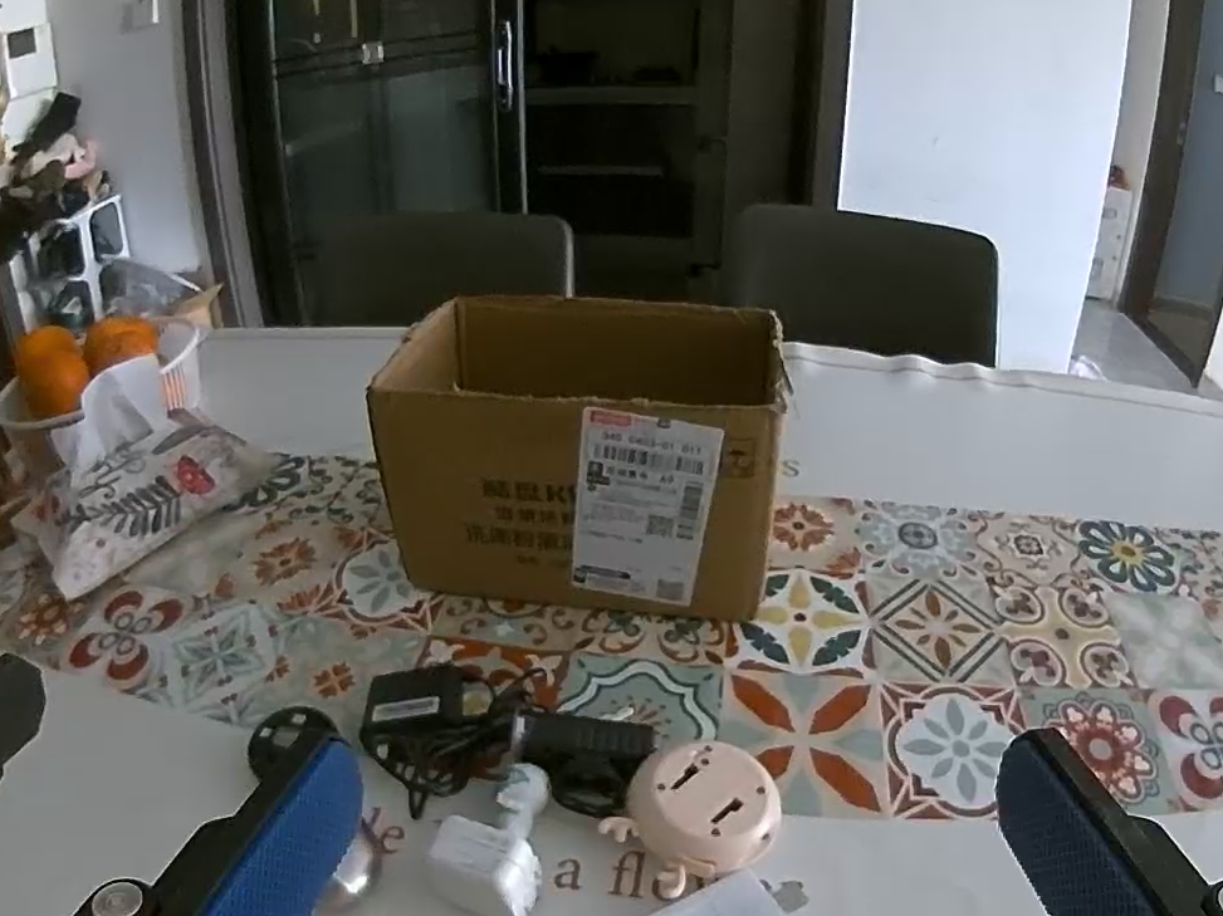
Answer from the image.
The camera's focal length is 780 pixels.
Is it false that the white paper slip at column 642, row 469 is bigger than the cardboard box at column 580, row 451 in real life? yes
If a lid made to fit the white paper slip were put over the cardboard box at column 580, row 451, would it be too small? yes
